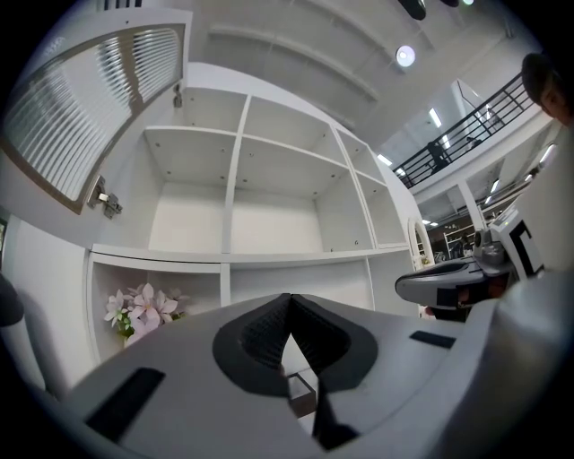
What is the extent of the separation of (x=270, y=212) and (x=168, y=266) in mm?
413

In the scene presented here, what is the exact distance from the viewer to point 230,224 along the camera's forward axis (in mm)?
218

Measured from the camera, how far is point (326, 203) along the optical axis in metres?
0.58

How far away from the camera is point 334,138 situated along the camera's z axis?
1.734ft

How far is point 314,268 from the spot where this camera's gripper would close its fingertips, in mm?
442

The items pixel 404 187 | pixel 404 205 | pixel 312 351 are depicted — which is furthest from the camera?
pixel 404 187

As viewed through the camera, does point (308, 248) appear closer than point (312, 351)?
No

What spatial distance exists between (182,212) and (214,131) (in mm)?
291

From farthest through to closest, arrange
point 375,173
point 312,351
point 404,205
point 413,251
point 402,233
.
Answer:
point 404,205 > point 413,251 > point 375,173 > point 402,233 > point 312,351

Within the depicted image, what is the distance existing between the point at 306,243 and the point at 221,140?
47.0 centimetres

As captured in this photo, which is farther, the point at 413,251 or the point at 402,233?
the point at 413,251

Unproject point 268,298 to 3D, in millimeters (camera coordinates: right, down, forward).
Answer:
(-15, 53, 94)

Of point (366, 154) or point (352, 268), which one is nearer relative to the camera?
point (352, 268)

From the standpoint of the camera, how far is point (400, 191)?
1378 mm

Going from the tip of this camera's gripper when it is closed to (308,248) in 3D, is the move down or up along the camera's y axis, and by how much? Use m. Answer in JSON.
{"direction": "down", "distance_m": 0.034}

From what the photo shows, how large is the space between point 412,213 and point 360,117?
4.46m

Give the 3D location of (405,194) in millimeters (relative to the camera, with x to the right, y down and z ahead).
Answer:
(1586, -457, 1471)

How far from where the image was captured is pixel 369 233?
38.2 centimetres

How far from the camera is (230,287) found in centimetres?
38.8

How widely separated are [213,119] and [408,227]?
5.792 ft

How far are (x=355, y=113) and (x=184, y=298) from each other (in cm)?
577.2

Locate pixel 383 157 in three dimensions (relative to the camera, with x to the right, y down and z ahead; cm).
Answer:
(377.0, -281.2, 439.0)

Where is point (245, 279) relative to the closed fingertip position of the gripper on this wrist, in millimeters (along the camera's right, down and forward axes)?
(-149, 114, 304)

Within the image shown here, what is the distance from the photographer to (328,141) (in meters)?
0.57

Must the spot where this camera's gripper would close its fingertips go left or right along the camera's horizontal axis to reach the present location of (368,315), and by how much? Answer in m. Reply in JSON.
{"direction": "right", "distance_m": 0.037}

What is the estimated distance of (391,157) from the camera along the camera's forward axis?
4.34m

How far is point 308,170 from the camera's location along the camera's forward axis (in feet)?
1.51
